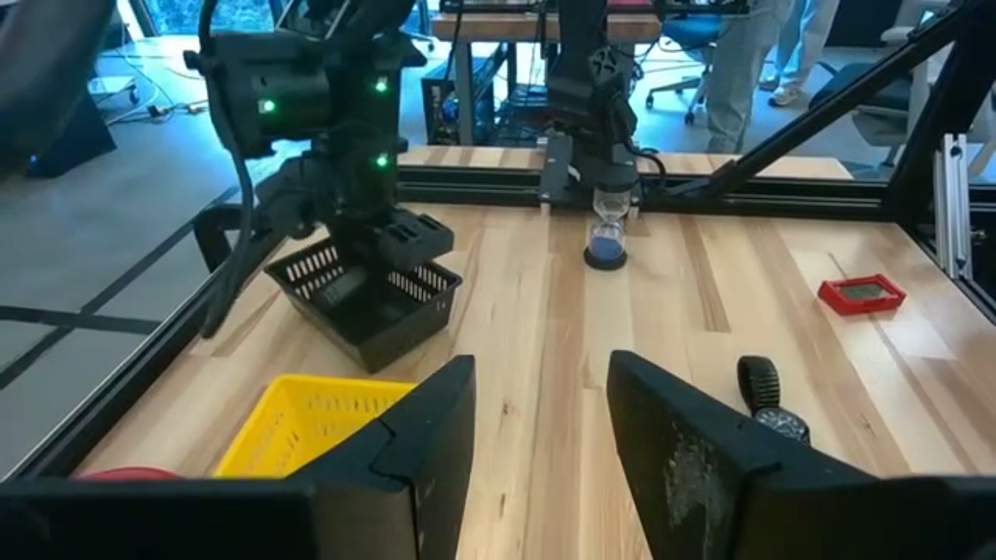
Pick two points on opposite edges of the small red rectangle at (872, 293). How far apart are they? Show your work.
Actual span: about 6.9 cm
Opposite edges: (823, 301), (902, 289)
Apparent span = sqrt((902 - 823)^2 + (301 - 289)^2) = 80 px
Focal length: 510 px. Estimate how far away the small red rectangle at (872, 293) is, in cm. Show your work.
Depth = focal length * actual span / apparent span = 510 * 6.9 / 80 = 44.0 cm
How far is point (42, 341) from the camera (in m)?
1.748
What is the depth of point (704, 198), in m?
0.607
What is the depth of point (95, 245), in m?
2.258
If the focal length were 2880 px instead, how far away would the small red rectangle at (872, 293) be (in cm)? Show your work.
Depth = focal length * actual span / apparent span = 2880 * 6.9 / 80 = 248.4 cm
